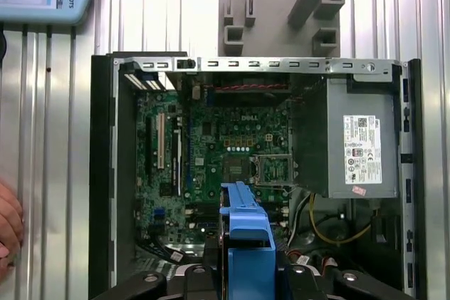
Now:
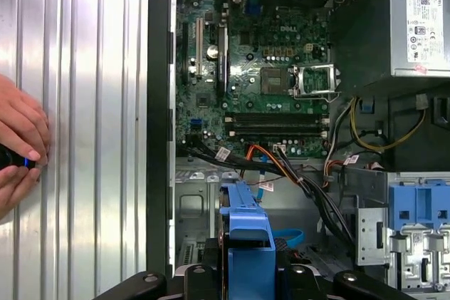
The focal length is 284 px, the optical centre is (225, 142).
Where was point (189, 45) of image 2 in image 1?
[153, 137]
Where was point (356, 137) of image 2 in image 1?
[314, 229]
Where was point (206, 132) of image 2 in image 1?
[168, 223]
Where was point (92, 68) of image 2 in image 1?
[64, 157]
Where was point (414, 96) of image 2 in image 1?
hidden
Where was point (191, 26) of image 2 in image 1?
[155, 119]
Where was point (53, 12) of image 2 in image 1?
[28, 105]
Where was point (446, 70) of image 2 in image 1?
[385, 191]
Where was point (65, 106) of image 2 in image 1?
[39, 193]
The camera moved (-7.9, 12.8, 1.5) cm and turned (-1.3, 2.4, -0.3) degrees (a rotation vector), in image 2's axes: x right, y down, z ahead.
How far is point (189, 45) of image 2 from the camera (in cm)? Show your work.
Match in image 1: (153, 137)
Lens distortion: small
Corrected for the turn = (153, 137) rotated by (1.3, -2.4, 0.3) degrees = (140, 130)
Parallax in y = 130 - 45 = 85 px
Pixels from centre = 130 - 142 = -12 px
Depth = (focal length · move down - pixels from centre · move ahead) / parallax = (284 · 12.8 - (-12) · 1.5) / 85 = (3635.2 - (-18)) / 85 = 3653.2 / 85 = 43.0 cm
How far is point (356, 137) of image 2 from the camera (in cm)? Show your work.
Match in image 1: (314, 229)
Lens distortion: small
Corrected for the turn = (314, 229) rotated by (1.3, -2.4, 0.3) degrees = (300, 221)
Parallax in y = 221 - 137 = 84 px
Pixels from centre = 221 - 142 = 79 px
Depth = (focal length · move down - pixels from centre · move ahead) / parallax = (284 · 12.8 - 79 · 1.5) / 84 = (3635.2 - 118.5) / 84 = 3516.7 / 84 = 41.9 cm
